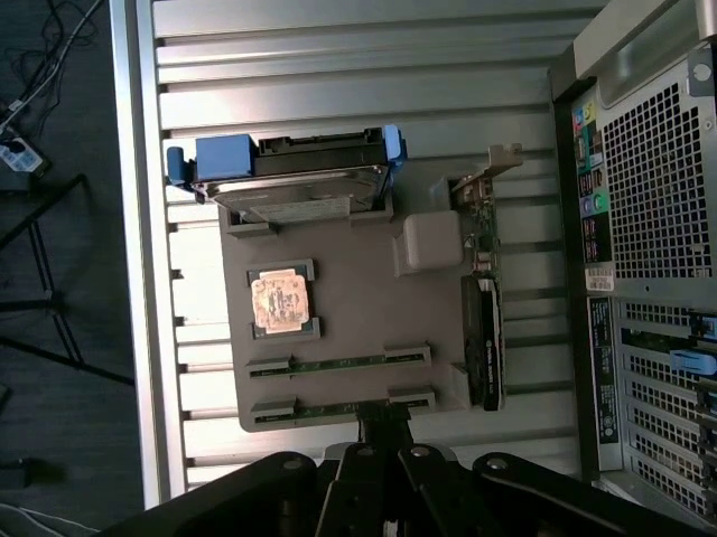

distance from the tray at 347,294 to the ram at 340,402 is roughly 3.5 inches
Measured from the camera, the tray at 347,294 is 14.3 inches away.
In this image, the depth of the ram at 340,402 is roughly 14.2 inches.
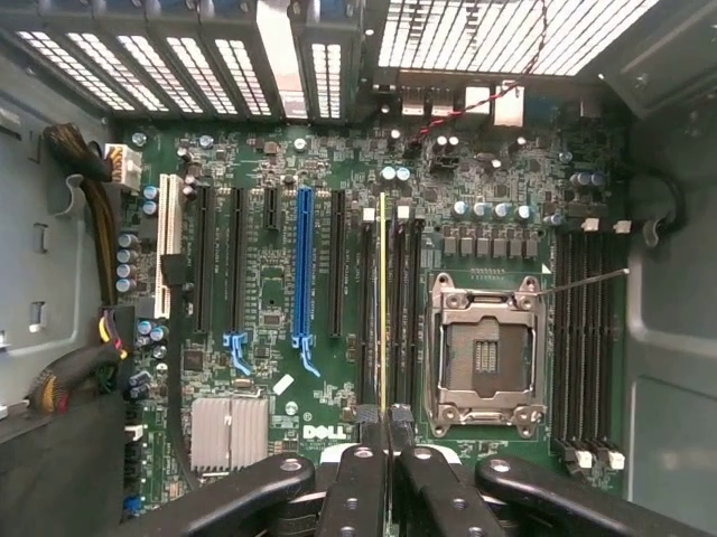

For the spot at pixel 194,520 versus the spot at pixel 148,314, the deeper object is the spot at pixel 148,314.
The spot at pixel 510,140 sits 11.1 inches from the camera.
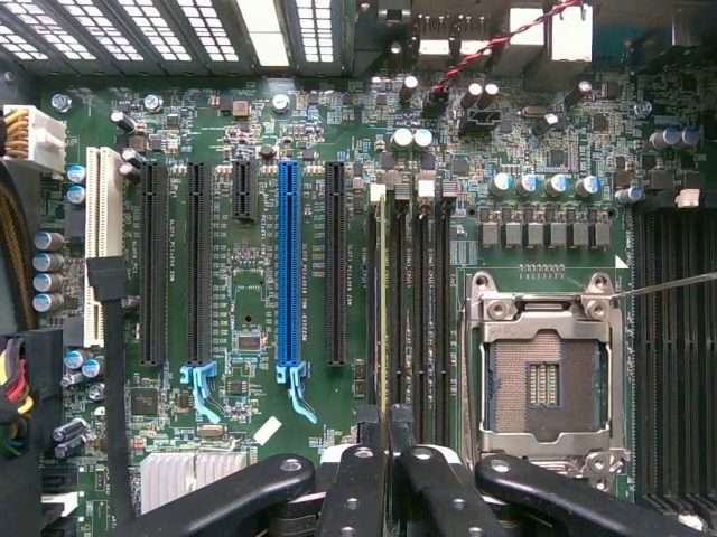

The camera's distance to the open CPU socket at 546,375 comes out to 7.9 inches.
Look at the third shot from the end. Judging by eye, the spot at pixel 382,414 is 5.5 inches from the camera.
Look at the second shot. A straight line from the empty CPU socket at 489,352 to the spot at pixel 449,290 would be 1.8 inches long.
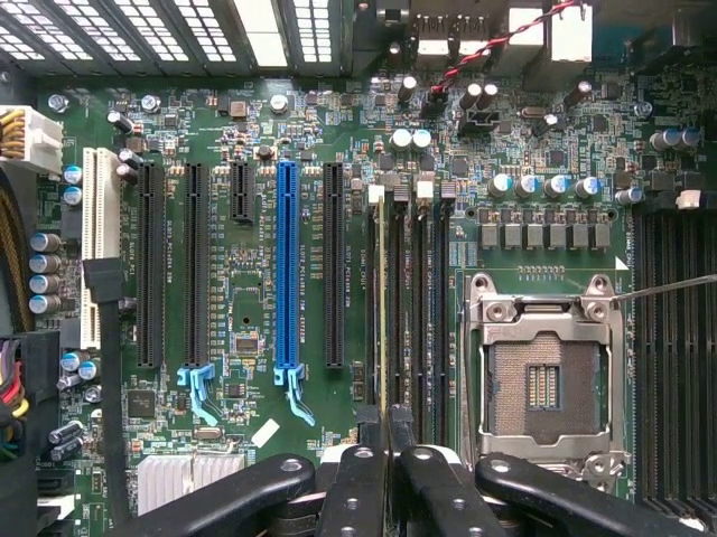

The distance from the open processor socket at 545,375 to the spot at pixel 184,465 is 6.5 inches.
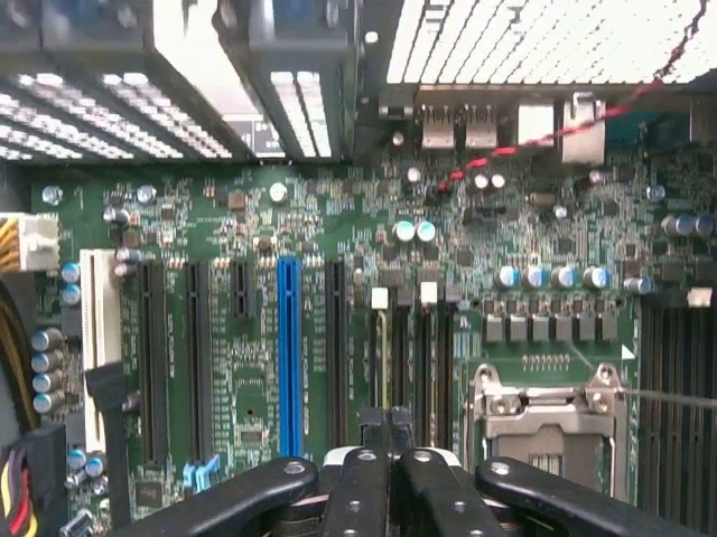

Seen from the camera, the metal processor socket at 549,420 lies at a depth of 7.7 inches.
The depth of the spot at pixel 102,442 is 7.3 inches.
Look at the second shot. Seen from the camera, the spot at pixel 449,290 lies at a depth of 10.9 inches.
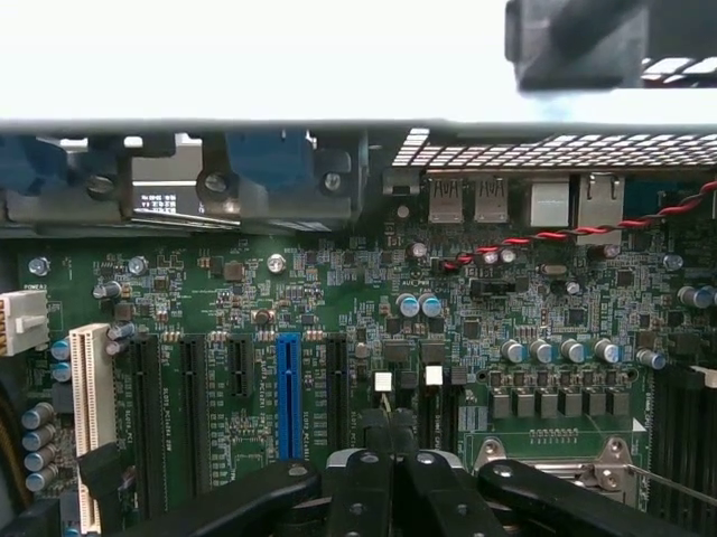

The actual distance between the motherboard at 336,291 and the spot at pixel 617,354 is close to 4.8 inches.
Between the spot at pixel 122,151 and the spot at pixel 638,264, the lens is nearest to the spot at pixel 122,151.
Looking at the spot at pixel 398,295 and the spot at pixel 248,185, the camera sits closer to the spot at pixel 248,185.
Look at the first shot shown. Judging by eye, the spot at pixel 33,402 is 46.9 inches from the camera.
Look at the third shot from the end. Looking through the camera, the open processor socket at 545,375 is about 7.9 inches away.
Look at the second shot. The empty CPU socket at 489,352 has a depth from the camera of 10.9 inches.
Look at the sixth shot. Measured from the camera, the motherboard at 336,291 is 7.4 inches away.
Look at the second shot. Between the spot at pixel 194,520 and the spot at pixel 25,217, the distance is 7.5 inches.
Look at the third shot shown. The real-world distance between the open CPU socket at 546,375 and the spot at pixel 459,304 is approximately 2.0 inches.
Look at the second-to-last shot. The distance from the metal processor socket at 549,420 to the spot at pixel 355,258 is 4.5 inches.
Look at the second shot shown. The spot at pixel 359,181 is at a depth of 11.0 inches.
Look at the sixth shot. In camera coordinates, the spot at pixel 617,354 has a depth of 7.3 inches.
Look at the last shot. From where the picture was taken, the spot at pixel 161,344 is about 7.5 inches away.
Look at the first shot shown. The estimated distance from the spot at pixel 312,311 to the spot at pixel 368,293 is 1.9 inches.
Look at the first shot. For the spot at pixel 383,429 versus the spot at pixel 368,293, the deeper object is the spot at pixel 368,293.
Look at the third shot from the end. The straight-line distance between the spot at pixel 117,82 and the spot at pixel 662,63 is 9.8 inches.
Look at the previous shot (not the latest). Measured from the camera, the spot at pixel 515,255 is 7.9 inches away.
